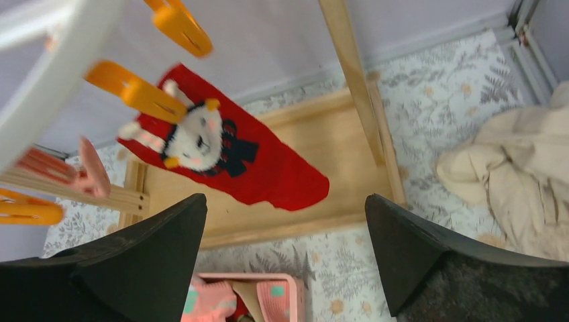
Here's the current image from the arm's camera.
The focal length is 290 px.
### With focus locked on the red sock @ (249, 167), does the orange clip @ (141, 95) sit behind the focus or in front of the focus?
In front of the focus.

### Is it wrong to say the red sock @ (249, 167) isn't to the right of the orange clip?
Yes.

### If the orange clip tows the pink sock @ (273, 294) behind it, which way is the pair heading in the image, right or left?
Left.

